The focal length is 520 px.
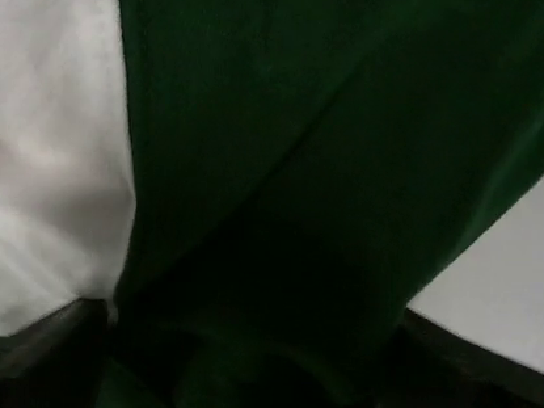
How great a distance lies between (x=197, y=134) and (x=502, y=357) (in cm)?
8.3

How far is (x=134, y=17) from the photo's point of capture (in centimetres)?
12.6

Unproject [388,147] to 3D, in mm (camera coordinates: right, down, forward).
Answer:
(30, -14, 138)

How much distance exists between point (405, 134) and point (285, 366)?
0.225 feet

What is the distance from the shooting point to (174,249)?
0.13 m

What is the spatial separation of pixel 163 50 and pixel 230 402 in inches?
3.57

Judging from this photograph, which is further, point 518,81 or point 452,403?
point 518,81

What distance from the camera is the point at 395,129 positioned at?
13.8cm

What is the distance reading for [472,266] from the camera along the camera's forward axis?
6.91 inches

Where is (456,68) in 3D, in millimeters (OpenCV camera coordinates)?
(49, -35, 142)

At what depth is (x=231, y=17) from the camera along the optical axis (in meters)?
0.13

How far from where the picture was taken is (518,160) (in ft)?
0.50

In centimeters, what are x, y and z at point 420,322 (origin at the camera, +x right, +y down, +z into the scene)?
(3.3, 2.6, 11.6)

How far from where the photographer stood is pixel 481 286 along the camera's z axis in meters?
0.18

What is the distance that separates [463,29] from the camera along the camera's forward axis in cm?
14.2

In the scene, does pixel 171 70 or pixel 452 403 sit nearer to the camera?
pixel 452 403

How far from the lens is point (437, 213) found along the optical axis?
0.462ft

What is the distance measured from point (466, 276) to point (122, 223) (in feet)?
0.37

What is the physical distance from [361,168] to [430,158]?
20mm

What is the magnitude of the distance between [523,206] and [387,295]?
0.07 meters
